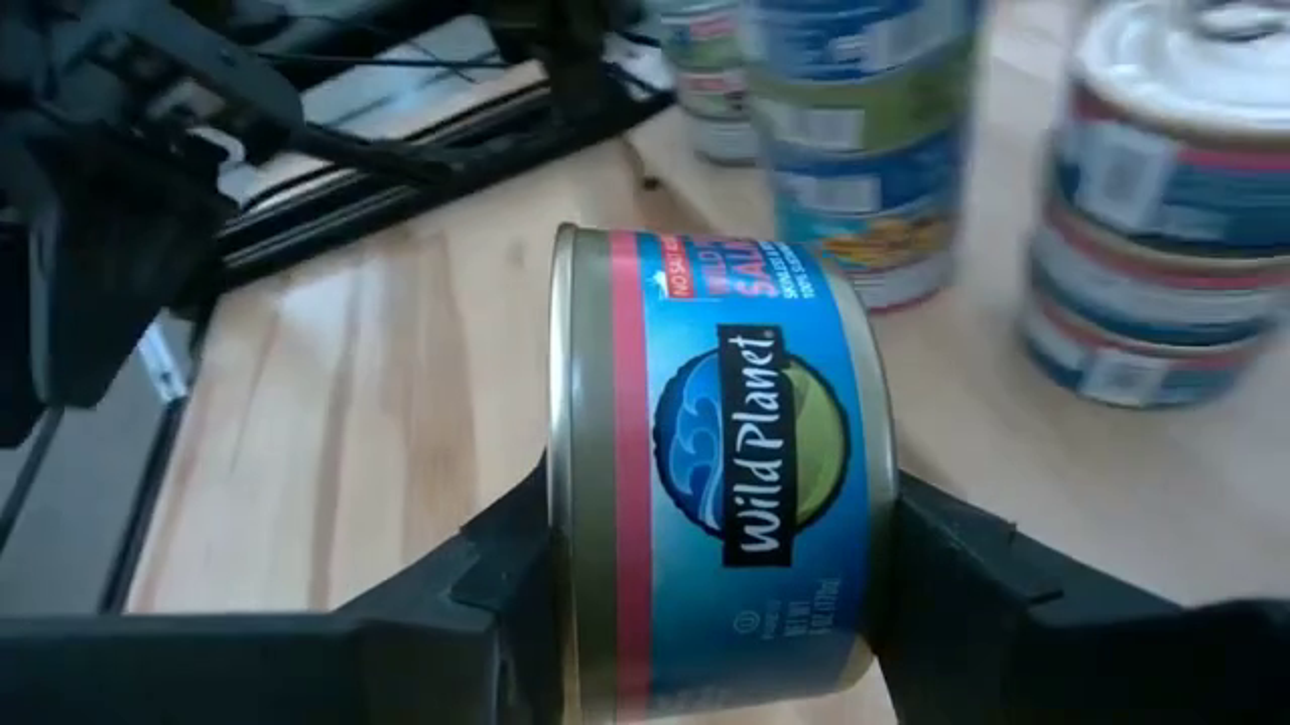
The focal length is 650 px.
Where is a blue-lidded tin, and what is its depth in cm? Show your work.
Location: (843, 43)
Opposite edges: (740, 41), (956, 41)
Apparent size = 956 - 740 = 216 px
Real size ≈ 7.0 cm
Distance from the camera = focal length · real size / apparent size = 650 · 7.0 / 216 = 21.1 cm
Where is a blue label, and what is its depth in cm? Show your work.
Location: (758, 502)
Opposite edges: (654, 474), (866, 469)
Apparent size = √((866 - 654)² + (474 - 469)²) = 212 px
Real size ≈ 2.8 cm
Distance from the camera = focal length · real size / apparent size = 650 · 2.8 / 212 = 8.6 cm
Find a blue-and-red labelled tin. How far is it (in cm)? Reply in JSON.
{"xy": [1131, 373], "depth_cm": 22.5}
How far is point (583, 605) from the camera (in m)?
0.08
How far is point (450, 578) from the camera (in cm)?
6.3
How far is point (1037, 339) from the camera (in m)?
0.25
